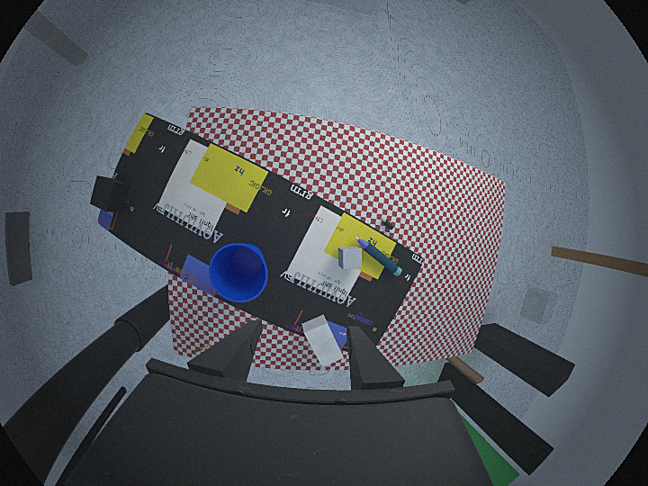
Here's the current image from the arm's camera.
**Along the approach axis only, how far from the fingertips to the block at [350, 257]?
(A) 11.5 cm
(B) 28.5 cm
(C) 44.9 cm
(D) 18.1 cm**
B

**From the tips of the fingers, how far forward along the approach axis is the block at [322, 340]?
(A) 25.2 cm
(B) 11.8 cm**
A

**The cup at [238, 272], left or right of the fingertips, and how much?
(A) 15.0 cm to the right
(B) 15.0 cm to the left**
B

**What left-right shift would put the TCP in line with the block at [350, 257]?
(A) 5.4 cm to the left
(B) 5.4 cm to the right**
B

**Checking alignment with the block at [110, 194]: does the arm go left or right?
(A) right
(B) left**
B

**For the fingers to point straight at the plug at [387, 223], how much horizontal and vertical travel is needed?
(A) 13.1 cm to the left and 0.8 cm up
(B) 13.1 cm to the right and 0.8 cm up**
B

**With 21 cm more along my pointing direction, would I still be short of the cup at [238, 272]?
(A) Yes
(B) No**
A

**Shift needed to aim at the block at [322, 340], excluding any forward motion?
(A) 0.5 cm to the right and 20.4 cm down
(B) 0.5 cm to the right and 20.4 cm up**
A

